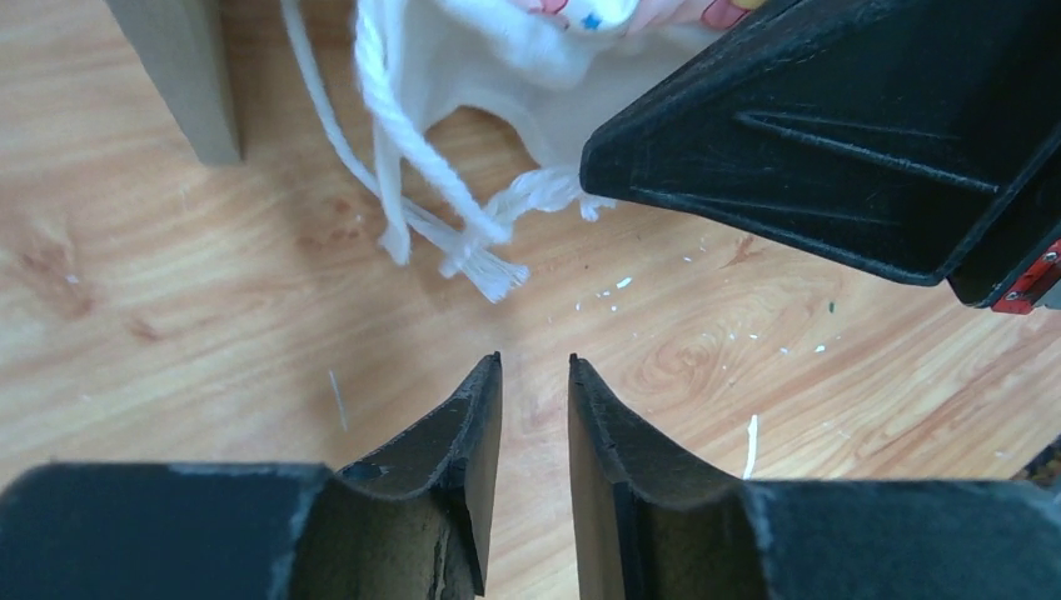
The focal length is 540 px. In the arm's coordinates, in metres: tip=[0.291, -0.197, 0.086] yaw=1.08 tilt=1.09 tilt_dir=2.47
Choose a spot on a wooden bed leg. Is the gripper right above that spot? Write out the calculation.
Wooden bed leg: pixel (170, 28)
Where the gripper would land: (472, 376)
Gap right in the image ≈ -0.089 m
Gap up in the image ≈ 0.066 m
Image right, in the arm's axes = (cos(yaw), sin(yaw)) = (cos(1.08), sin(1.08)) = (0.471, 0.882)
Image up, in the arm's axes = (-sin(yaw), cos(yaw)) = (-0.882, 0.471)
Move = gap right × image right + gap up × image up = -0.089 × (0.471, 0.882) + 0.066 × (-0.882, 0.471) = (-0.100, -0.047) m
Goal = tip + move = (0.291, -0.197) + (-0.100, -0.047) = (0.191, -0.244) m
Distance to move = √((-0.100)² + (-0.047)²) = 0.110 m
Lined up (within 0.02 m)? 0.110 ≥ 0.02, so no
